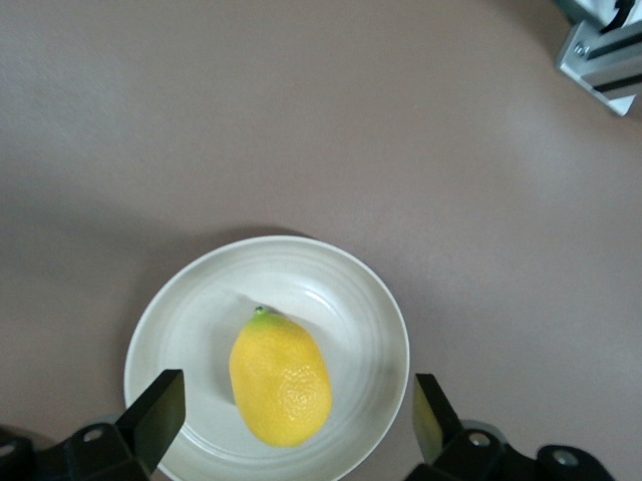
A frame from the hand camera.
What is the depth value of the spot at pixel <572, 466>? about 9.3 cm
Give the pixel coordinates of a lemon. <282, 376>
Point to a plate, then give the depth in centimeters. <341, 286>, 28.1 cm
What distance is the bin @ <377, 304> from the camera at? I can't tell, because I don't see any bin.
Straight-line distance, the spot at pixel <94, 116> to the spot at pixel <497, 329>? about 34.7 cm
